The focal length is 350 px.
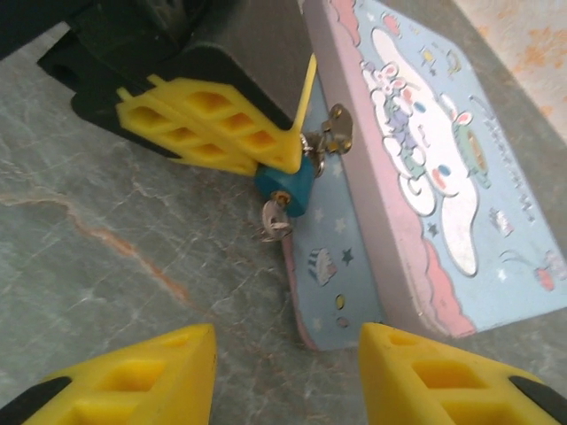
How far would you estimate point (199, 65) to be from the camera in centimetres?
7.2

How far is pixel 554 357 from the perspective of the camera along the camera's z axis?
264mm

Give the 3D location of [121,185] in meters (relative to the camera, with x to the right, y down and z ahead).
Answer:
(-0.083, -0.012, 0.172)

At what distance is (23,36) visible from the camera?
0.07 meters

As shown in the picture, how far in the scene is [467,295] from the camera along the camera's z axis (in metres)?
0.13

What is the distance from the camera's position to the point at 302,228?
0.17 meters

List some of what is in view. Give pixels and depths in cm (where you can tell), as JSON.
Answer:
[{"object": "thin silvery key", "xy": [275, 220]}, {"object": "tiny teal padlock", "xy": [284, 186], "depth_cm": 12.5}]

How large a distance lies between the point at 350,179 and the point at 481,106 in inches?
4.99

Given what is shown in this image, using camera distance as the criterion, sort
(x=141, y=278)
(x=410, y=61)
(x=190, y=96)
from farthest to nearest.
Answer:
1. (x=410, y=61)
2. (x=141, y=278)
3. (x=190, y=96)

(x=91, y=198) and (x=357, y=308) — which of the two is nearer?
(x=357, y=308)

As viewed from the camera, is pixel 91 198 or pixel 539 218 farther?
pixel 539 218

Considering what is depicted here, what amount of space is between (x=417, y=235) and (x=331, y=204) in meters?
0.04

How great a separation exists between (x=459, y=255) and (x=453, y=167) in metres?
0.05

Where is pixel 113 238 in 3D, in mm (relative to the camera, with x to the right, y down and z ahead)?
(-81, 14, 161)

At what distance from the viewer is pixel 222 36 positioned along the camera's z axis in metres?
0.07

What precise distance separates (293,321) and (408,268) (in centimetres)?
8.3

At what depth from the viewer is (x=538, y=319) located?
10.78 inches

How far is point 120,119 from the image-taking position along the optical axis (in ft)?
0.31
